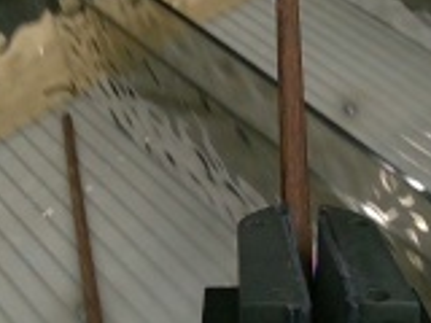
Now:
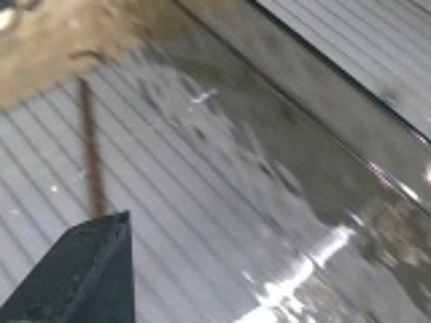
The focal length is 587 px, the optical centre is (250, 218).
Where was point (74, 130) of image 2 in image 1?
[51, 163]
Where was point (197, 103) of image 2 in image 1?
[164, 129]
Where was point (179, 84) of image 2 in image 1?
[146, 113]
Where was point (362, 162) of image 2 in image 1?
[314, 174]
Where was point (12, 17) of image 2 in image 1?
out of view
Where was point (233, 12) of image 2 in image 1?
[189, 43]
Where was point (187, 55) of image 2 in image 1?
[150, 86]
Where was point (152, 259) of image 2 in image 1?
[132, 280]
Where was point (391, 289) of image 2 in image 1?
hidden
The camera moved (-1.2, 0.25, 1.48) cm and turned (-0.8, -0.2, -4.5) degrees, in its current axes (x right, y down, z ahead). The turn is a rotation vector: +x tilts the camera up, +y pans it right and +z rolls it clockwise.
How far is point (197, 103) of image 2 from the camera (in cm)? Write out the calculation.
Same point in image 1: (164, 129)
Lens distortion: small
Without the rotation = (164, 129) rotated by (0.8, 0.2, 4.5) degrees = (173, 114)
Disparity in x = 173 - 197 = -24 px
Pixels from centre = 173 - 250 = -77 px
Depth = (focal length * move right - pixels from centre * move ahead) / disparity = (587 * (-1.2) - (-77) * 1.48) / (-24) = (-704.4 - (-113.96)) / (-24) = -590.44 / (-24) = 24.6 cm
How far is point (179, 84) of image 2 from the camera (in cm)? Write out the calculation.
Same point in image 1: (146, 113)
Lens distortion: small
Without the rotation = (146, 113) rotated by (0.8, 0.2, 4.5) degrees = (157, 97)
Disparity in x = 157 - 179 = -22 px
Pixels from centre = 157 - 250 = -93 px
Depth = (focal length * move right - pixels from centre * move ahead) / disparity = (587 * (-1.2) - (-93) * 1.48) / (-22) = (-704.4 - (-137.64)) / (-22) = -566.76 / (-22) = 25.8 cm
